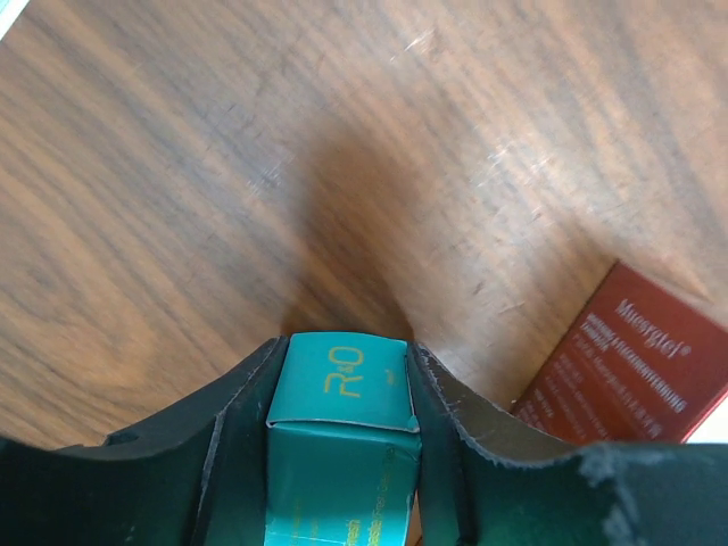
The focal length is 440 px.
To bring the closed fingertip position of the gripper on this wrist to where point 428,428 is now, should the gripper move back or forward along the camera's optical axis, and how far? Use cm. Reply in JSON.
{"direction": "back", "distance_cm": 4.9}

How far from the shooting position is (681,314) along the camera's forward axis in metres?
0.108

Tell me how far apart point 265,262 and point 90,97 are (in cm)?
6.9

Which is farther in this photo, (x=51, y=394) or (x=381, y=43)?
(x=51, y=394)

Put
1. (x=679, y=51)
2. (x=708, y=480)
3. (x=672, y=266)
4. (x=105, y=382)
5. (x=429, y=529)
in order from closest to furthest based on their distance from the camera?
(x=708, y=480), (x=429, y=529), (x=679, y=51), (x=672, y=266), (x=105, y=382)

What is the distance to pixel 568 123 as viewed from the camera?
0.414ft

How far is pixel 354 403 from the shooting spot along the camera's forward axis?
114 millimetres

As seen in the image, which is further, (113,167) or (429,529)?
(113,167)

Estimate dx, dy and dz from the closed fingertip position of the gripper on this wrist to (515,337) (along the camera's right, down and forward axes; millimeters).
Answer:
(57, -4, 2)

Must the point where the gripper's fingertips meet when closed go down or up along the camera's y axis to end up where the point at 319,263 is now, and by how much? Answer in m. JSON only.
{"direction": "up", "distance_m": 0.029}

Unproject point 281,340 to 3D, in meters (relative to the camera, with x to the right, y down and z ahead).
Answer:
(-0.028, 0.020, 0.140)

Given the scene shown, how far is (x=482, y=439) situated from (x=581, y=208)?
0.092m

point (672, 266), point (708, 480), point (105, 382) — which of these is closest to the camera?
point (708, 480)

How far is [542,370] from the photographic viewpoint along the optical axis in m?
0.153

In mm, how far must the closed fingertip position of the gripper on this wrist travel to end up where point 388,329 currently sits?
16

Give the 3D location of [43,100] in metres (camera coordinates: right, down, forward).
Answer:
(-0.096, -0.051, 0.128)

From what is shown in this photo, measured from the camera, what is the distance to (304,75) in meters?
0.124

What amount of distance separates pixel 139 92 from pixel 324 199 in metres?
0.061

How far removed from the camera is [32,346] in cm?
15.7

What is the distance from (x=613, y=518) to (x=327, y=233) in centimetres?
11.6

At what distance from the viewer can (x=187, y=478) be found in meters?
0.064

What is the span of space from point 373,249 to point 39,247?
11.0cm

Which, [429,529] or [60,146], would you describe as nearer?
[429,529]

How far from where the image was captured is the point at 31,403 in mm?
166

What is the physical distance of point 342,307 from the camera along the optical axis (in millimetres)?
148

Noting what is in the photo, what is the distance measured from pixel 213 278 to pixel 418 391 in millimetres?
77

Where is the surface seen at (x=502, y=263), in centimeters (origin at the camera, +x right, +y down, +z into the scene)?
(4.2, -0.4, 14.1)
